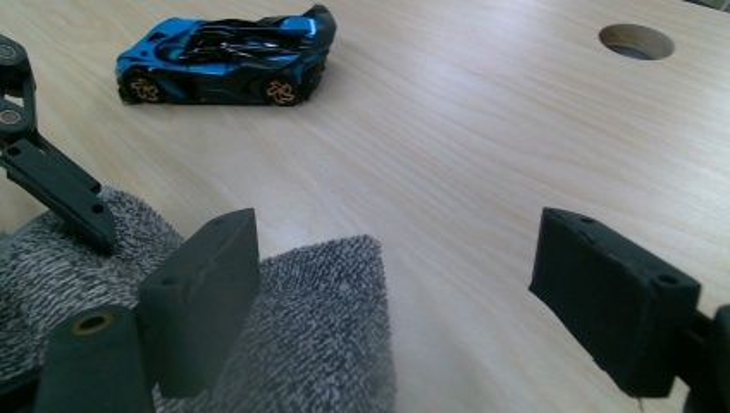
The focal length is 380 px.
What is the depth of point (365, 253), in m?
0.14
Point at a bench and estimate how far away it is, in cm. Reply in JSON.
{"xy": [482, 145], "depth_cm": 21.2}
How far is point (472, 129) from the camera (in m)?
0.22
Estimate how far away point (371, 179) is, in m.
0.20
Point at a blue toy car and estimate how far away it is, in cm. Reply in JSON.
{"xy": [224, 57], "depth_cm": 22.8}
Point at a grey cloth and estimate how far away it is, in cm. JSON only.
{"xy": [317, 345], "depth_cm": 10.3}
